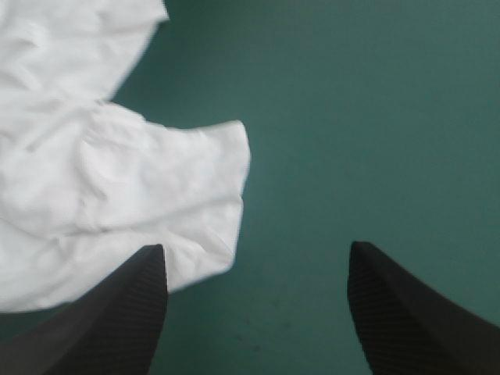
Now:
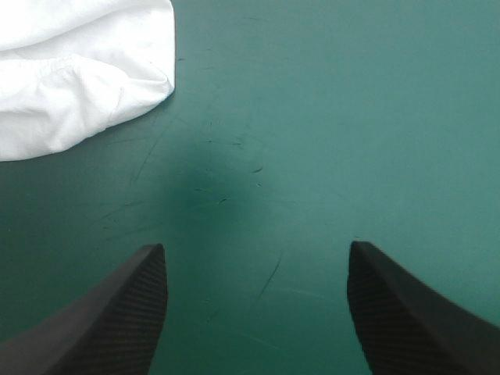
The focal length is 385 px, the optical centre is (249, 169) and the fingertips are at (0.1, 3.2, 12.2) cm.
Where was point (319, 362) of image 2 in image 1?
out of view
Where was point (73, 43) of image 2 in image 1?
[170, 223]
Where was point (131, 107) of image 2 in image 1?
[204, 274]
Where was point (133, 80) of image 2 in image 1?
[208, 254]
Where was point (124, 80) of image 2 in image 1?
[202, 254]
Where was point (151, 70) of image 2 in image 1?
[221, 247]
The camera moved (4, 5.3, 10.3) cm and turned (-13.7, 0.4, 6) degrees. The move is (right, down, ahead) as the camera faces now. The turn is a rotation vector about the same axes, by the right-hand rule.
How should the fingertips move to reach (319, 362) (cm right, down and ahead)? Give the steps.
In image 1: out of view, so can't triangulate
Estimated depth ~ 28.3 cm
Right of the camera = (x - centre x) * depth / focal length = (319 - 249) * 28.3 / 385 = 5.1 cm
Down from the camera = (y - centre y) * depth / focal length = (362 - 169) * 28.3 / 385 = 14.2 cm
From the fingertips = (right, down, depth) - fingertips = (5.1, 14.2, 28.3) - (0.1, 3.2, 12.2) = (5.0, 11.0, 16.1) cm
Between the fingers? no
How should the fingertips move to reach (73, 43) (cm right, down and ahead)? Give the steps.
In image 1: (170, 223)
Lens distortion: small
With the camera's turn undone = (170, 223) rotated by (13.7, -0.4, -6) degrees = (169, 139)
Parallax in x = 169 - 73 = 96 px
Pixels from centre = 169 - 249 = -80 px
Depth = (focal length * move right - pixels from centre * move ahead) / parallax = (385 * 4 - (-80) * 10.3) / 96 = (1540 - (-824)) / 96 = 2364 / 96 = 24.6 cm
Right of the camera ~ -11.1 cm
Down from the camera ~ -8.0 cm
From the fingertips = (right, down, depth) - fingertips = (-11.1, -8.0, 24.6) - (0.1, 3.2, 12.2) = (-11.2, -11.2, 12.4) cm
Between the fingers? no
